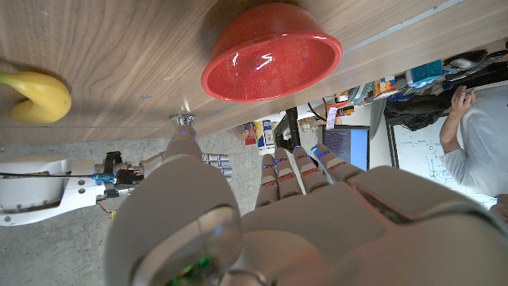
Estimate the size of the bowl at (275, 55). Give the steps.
Actual span ≈ 14.7 cm
Opposite edges: (227, 100), (311, 16)
Apparent span = √((311 - 227)² + (100 - 16)²) = 119 px
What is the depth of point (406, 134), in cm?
157.8
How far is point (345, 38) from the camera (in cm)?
25.8
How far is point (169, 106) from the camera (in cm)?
41.5
